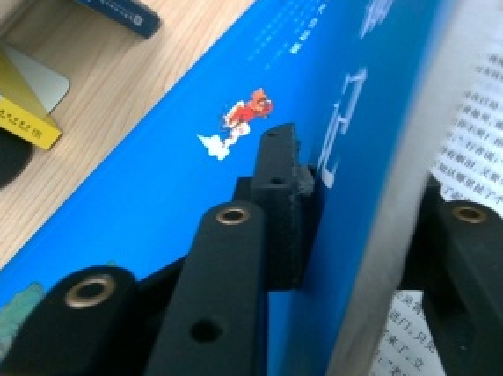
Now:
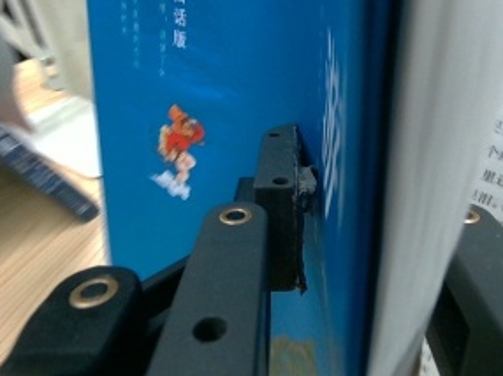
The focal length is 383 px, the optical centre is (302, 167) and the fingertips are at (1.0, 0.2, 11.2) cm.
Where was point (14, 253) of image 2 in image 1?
[90, 77]
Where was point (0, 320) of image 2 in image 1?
[87, 143]
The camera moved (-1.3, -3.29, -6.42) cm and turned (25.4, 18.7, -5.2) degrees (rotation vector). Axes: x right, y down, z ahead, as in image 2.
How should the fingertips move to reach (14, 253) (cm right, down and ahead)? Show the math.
Match in image 1: (90, 77)
Lens distortion: small
Corrected for the turn = (90, 77) rotated by (-25.4, -18.7, 5.2) degrees = (-107, 219)
Disparity in x = -107 - 14 = -121 px
Pixels from centre = -107 - 302 = -409 px
Depth = (focal length · move right - pixels from centre · move ahead) / disparity = (383 · (-1.3) - (-409) · (-6.42)) / (-121) = (-497.9 - 2625.78) / (-121) = -3123.68 / (-121) = 25.8 cm
Right of the camera ≈ -19.6 cm
Down from the camera ≈ 5.9 cm
Offset = (right, down, depth) - fingertips = (-19.6, 5.9, 25.8) - (1.0, 0.2, 11.2) = (-20.6, 5.7, 14.6) cm
Between the fingers? no
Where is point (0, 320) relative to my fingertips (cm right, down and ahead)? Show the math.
Match in image 1: (87, 143)
Lens distortion: small
Corrected for the turn = (87, 143) rotated by (-25.4, -18.7, 5.2) degrees = (-157, 307)
Disparity in x = -157 - 0 = -157 px
Pixels from centre = -157 - 302 = -459 px
Depth = (focal length · move right - pixels from centre · move ahead) / disparity = (383 · (-1.3) - (-459) · (-6.42)) / (-157) = (-497.9 - 2946.78) / (-157) = -3444.68 / (-157) = 21.9 cm
Right of the camera ≈ -17.4 cm
Down from the camera ≈ 8.9 cm
Offset = (right, down, depth) - fingertips = (-17.4, 8.9, 21.9) - (1.0, 0.2, 11.2) = (-18.4, 8.7, 10.7) cm
Between the fingers? no
